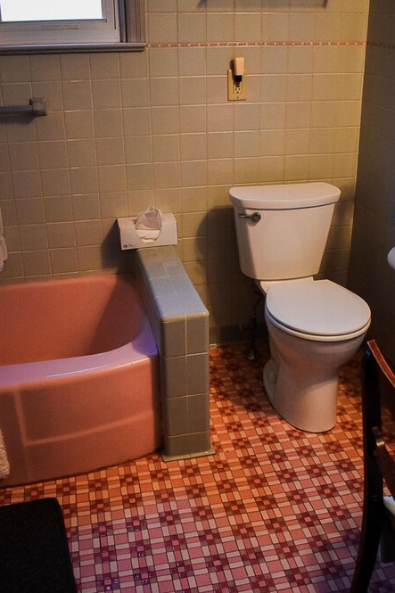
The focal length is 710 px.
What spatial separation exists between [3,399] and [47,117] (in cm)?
114

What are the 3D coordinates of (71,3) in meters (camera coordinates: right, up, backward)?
(-0.48, 1.13, -2.76)

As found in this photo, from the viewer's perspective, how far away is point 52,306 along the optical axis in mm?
3042

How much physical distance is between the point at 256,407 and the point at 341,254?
89 cm

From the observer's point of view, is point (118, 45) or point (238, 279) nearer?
point (118, 45)

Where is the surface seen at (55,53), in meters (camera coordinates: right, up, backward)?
(-0.54, 0.92, -2.72)

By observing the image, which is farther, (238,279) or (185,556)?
(238,279)

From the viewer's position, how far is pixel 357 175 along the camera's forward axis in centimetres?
320

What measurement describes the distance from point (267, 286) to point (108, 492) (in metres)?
1.04

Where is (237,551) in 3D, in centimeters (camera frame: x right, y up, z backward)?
(12, -78, -218)

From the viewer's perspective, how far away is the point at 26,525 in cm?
230

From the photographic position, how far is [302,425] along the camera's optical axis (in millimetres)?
2753

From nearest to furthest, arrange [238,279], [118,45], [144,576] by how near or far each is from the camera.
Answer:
1. [144,576]
2. [118,45]
3. [238,279]

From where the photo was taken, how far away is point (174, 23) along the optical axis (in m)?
2.78

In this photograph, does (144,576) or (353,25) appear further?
(353,25)

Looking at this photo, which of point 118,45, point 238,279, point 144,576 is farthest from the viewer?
point 238,279

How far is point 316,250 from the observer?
2.96m

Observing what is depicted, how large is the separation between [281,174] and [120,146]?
72 cm

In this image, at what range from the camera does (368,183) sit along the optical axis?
10.1 ft

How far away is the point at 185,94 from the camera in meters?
2.90

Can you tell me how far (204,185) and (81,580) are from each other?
167 centimetres

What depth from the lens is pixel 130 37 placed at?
276 cm

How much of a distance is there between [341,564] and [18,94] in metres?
2.03
